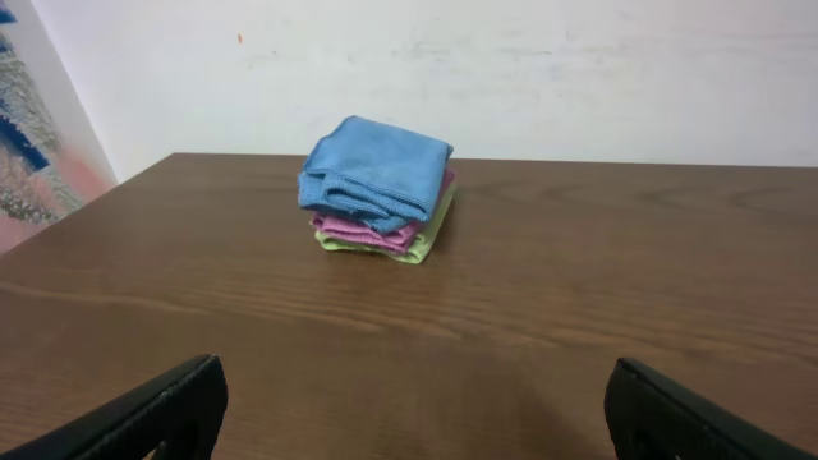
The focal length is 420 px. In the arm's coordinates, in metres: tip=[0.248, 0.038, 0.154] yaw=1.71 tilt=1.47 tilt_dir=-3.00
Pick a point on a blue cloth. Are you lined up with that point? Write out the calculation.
Blue cloth: at (371, 176)
Spot straight below the gripper: below the image
Error right in the image ~ -0.040 m
Error up in the image ~ 0.283 m
Image right, in the arm's axes = (cos(yaw), sin(yaw)) = (cos(1.71), sin(1.71)) = (-0.139, 0.990)
Image up, in the arm's axes = (-sin(yaw), cos(yaw)) = (-0.990, -0.139)
Move = error right * image right + error up * image up = -0.040 * (-0.139, 0.990) + 0.283 * (-0.990, -0.139) = (-0.275, -0.079) m
Target = tip + move = (0.248, 0.038) + (-0.275, -0.079) = (-0.027, -0.041) m
Distance to move = sqrt((-0.275)**2 + (-0.079)**2) = 0.286 m
Lined up (within 0.02 m)? 0.286 >= 0.02, so no
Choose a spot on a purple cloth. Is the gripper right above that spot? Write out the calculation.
Purple cloth: at (341, 229)
Spot straight below the gripper: below the image
Error right in the image ~ -0.071 m
Error up in the image ~ 0.270 m
Image right, in the arm's axes = (cos(yaw), sin(yaw)) = (cos(1.71), sin(1.71)) = (-0.139, 0.990)
Image up, in the arm's axes = (-sin(yaw), cos(yaw)) = (-0.990, -0.139)
Move = error right * image right + error up * image up = -0.071 * (-0.139, 0.990) + 0.270 * (-0.990, -0.139) = (-0.257, -0.108) m
Target = tip + move = (0.248, 0.038) + (-0.257, -0.108) = (-0.009, -0.070) m
Distance to move = sqrt((-0.257)**2 + (-0.108)**2) = 0.279 m
Lined up (within 0.02 m)? 0.279 >= 0.02, so no
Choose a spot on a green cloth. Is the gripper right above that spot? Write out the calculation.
Green cloth: at (416, 254)
Spot straight below the gripper: below the image
Error right in the image ~ -0.002 m
Error up in the image ~ 0.265 m
Image right, in the arm's axes = (cos(yaw), sin(yaw)) = (cos(1.71), sin(1.71)) = (-0.139, 0.990)
Image up, in the arm's axes = (-sin(yaw), cos(yaw)) = (-0.990, -0.139)
Move = error right * image right + error up * image up = -0.002 * (-0.139, 0.990) + 0.265 * (-0.990, -0.139) = (-0.262, -0.039) m
Target = tip + move = (0.248, 0.038) + (-0.262, -0.039) = (-0.014, -0.001) m
Distance to move = sqrt((-0.262)**2 + (-0.039)**2) = 0.265 m
Lined up (within 0.02 m)? 0.265 >= 0.02, so no
